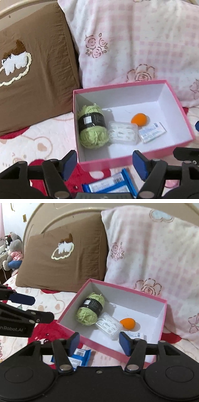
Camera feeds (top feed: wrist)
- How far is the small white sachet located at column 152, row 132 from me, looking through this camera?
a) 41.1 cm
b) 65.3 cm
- a) 41.1 cm
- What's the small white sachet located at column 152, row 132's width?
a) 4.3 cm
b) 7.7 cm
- a) 4.3 cm
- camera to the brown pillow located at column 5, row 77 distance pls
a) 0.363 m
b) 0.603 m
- a) 0.363 m
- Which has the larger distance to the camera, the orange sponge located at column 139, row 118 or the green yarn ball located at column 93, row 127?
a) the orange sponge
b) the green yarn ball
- a) the orange sponge
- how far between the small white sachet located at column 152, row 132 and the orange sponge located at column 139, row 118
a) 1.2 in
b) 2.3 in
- b) 2.3 in
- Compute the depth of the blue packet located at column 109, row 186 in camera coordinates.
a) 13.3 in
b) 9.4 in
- a) 13.3 in
